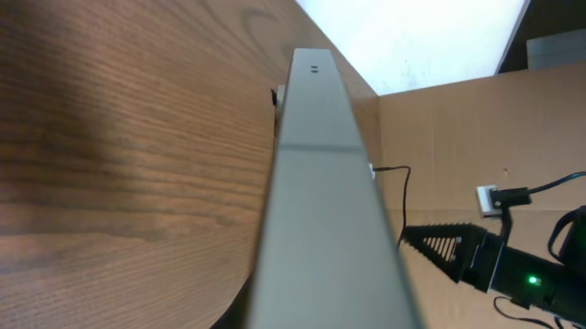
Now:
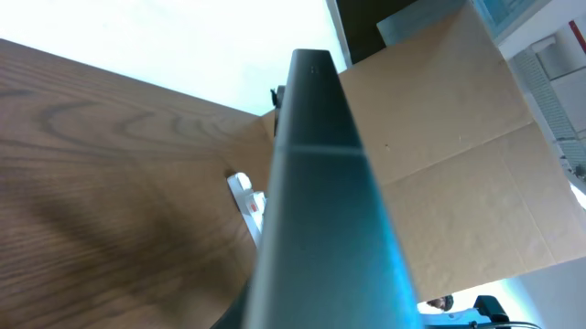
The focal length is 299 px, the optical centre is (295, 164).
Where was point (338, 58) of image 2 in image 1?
[491, 61]
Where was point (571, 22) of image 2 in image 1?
out of view
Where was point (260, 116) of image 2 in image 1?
[378, 95]
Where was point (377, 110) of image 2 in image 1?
[509, 129]
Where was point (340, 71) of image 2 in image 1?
[480, 76]
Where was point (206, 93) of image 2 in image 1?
[349, 52]
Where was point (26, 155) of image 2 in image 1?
[227, 42]
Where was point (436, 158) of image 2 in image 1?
[560, 204]
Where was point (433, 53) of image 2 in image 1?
out of view
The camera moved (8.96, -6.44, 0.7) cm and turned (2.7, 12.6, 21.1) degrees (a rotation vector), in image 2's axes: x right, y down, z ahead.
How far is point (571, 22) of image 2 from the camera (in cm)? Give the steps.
Same point in image 1: out of view, so can't triangulate
Depth by eye ≈ 232.1 cm
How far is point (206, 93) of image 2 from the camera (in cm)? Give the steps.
Same point in image 1: (349, 52)
Lens distortion: small
Corrected for the turn = (349, 52) rotated by (-2.7, -12.6, -21.1) degrees = (243, 68)
Parallax in x = 243 - 206 = 37 px
Pixels from centre = 243 - 295 = -52 px
Depth = (focal length * move right - pixels from centre * move ahead) / parallax = (299 * 8.96 - (-52) * 0.7) / 37 = (2679.04 - (-36.4)) / 37 = 2715.44 / 37 = 73.4 cm
